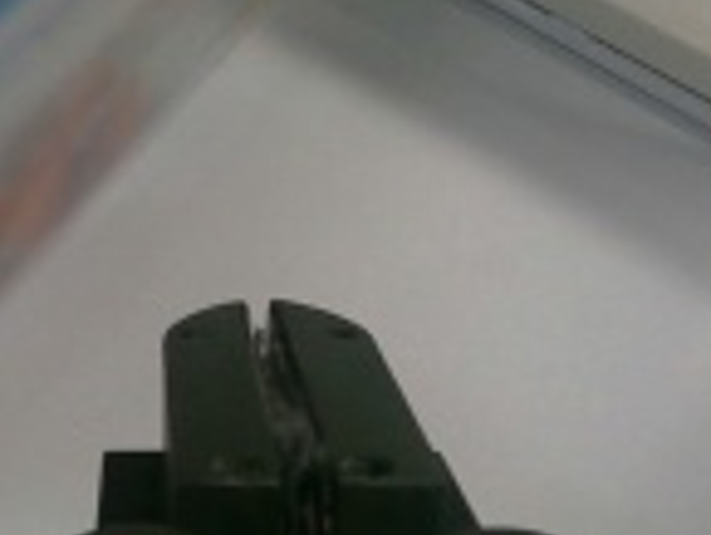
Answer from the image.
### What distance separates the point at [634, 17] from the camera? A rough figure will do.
243 millimetres

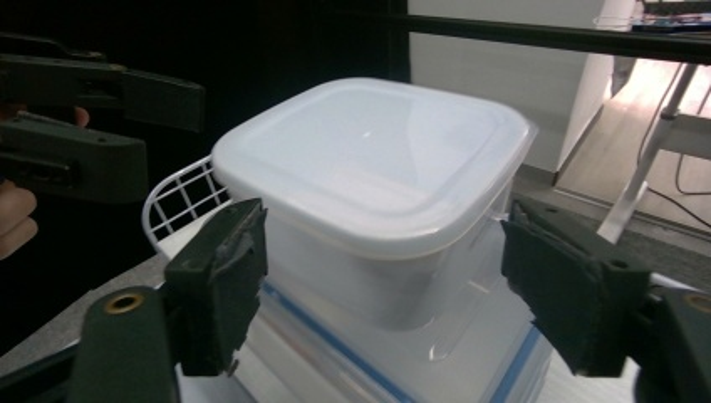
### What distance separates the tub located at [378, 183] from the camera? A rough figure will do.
178 millimetres

